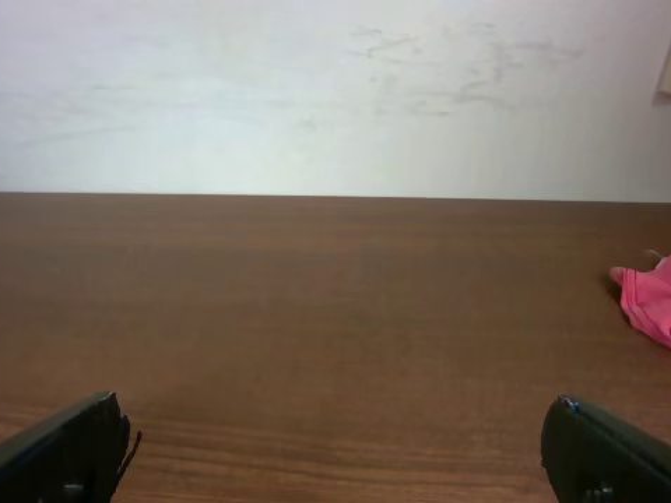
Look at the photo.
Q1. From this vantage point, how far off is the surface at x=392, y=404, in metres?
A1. 0.312 metres

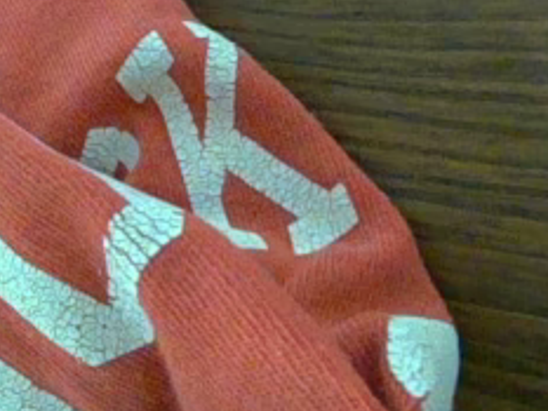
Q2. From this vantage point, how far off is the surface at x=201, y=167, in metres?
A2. 0.106 metres

